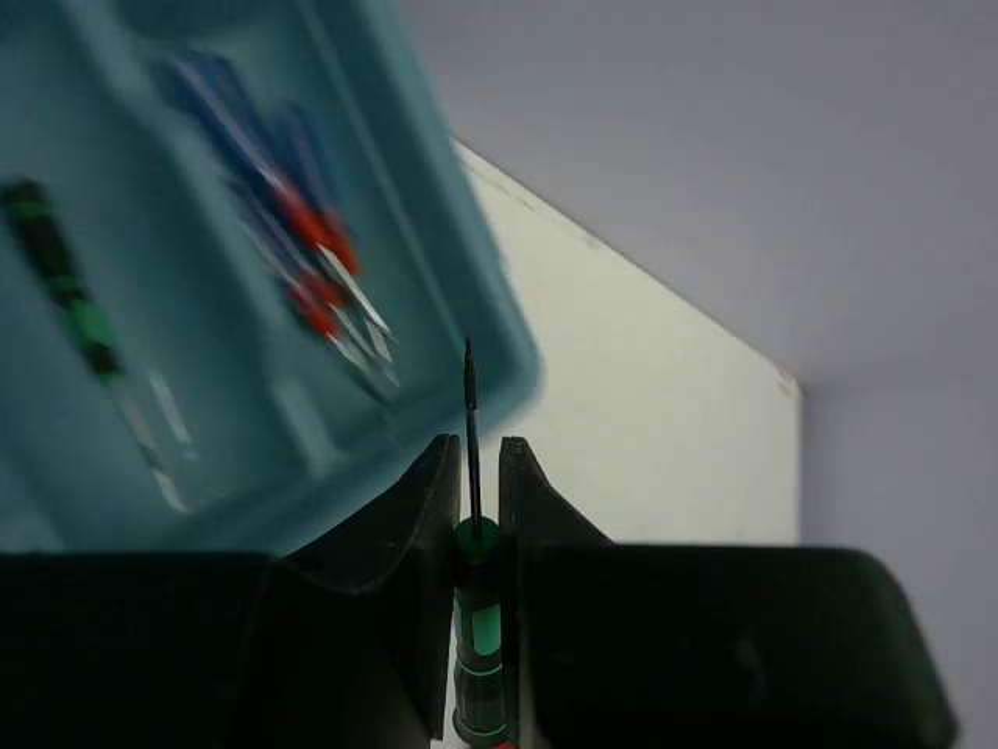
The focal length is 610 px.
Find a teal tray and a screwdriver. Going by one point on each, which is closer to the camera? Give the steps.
Teal tray: at (275, 445), depth ≈ 31.0 cm
Screwdriver: at (25, 202), depth ≈ 27.2 cm
Comparison: 27.2 < 31.0
Closer to the camera: screwdriver
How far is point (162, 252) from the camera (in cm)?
29.4
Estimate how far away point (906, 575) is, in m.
0.714
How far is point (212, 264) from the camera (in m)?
0.282
